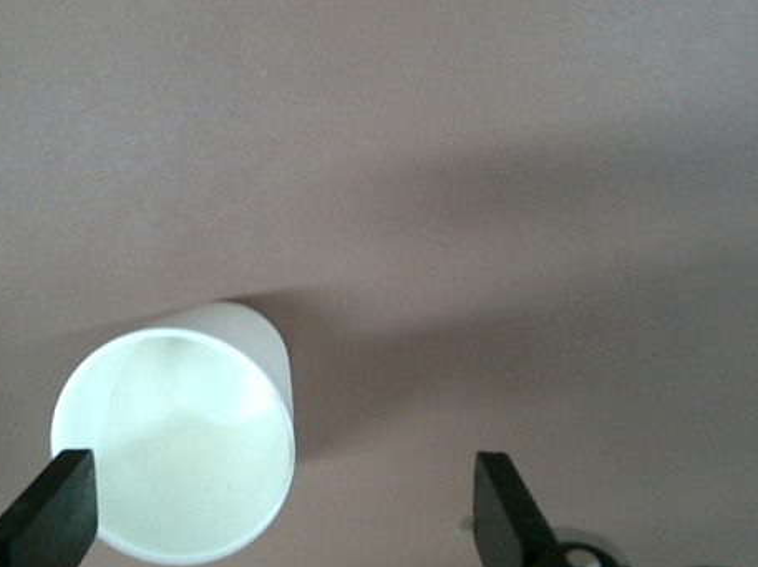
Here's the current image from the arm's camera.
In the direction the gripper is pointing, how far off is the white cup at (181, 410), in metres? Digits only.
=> 0.107
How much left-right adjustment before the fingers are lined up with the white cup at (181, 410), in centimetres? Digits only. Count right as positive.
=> -5.1
